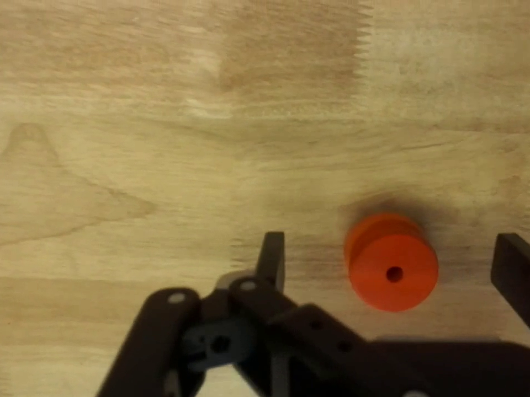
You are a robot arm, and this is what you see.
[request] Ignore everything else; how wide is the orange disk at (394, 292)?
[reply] 1.4in
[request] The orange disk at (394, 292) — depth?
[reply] 6.5in
